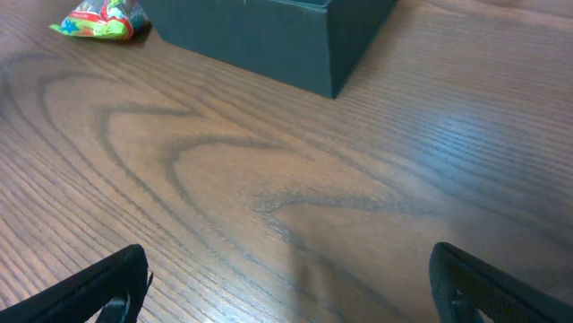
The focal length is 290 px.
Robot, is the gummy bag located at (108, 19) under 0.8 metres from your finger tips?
Yes.
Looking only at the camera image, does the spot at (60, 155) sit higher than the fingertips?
Yes.
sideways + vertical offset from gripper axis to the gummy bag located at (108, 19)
Left 0.188 metres, up 0.080 metres.
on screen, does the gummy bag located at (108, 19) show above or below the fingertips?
Above.
